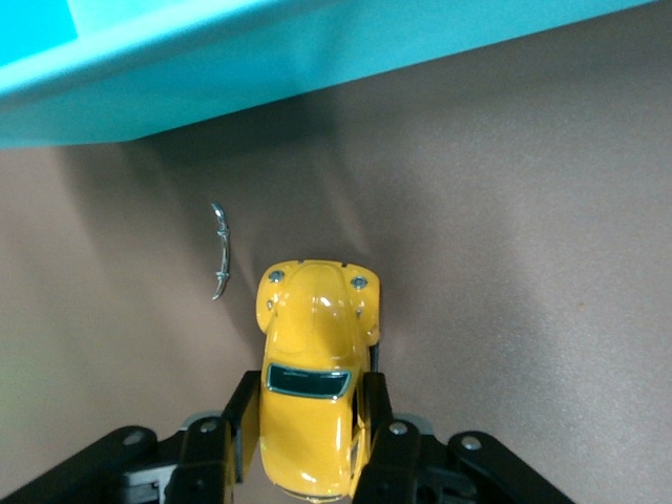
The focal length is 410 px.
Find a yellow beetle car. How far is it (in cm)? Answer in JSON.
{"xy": [318, 307], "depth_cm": 14.8}
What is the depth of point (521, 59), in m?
0.137
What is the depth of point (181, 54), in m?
0.081
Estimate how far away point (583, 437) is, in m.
0.165
